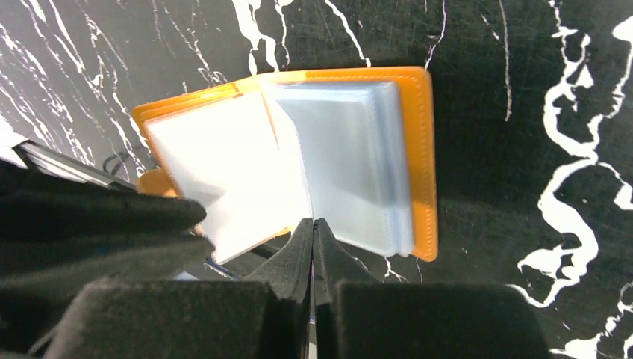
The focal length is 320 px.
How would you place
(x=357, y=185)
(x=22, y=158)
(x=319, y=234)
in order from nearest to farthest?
(x=319, y=234), (x=357, y=185), (x=22, y=158)

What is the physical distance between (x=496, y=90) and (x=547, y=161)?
0.03 metres

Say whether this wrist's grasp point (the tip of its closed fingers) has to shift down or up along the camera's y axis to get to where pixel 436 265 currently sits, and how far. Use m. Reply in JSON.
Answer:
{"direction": "down", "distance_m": 0.028}

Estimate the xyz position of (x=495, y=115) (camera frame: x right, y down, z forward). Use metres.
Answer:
(0.066, -0.025, 0.120)

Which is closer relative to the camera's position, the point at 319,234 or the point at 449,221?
the point at 319,234

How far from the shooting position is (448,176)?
14.5 cm

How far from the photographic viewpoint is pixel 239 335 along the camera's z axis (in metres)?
0.03

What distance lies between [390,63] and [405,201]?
61 millimetres

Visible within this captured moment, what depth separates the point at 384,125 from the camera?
128mm

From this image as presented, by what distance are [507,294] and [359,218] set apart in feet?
0.42

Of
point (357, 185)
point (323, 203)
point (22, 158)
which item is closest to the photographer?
point (357, 185)

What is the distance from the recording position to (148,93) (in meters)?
0.24

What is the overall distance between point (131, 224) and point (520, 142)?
17.7 centimetres

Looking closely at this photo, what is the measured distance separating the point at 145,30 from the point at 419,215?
194mm

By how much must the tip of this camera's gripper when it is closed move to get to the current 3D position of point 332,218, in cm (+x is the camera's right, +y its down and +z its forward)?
(1.0, 0.0, 2.7)

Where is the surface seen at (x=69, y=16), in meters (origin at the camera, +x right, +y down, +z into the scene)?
(-0.182, -0.122, 0.235)

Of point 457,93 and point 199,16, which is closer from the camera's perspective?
point 457,93

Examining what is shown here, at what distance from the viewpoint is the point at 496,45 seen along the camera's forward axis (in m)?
0.11

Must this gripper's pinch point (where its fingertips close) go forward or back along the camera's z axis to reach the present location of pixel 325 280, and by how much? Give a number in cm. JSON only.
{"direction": "back", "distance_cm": 7.1}

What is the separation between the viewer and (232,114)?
0.17 metres

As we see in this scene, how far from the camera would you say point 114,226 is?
156mm

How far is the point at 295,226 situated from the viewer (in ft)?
0.69

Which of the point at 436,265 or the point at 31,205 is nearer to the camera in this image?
the point at 31,205

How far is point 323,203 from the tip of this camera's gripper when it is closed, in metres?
0.03

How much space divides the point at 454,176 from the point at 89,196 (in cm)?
16.4

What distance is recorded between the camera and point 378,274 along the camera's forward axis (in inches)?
8.60

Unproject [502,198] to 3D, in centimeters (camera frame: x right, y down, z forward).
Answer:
(7.9, 0.7, 13.7)
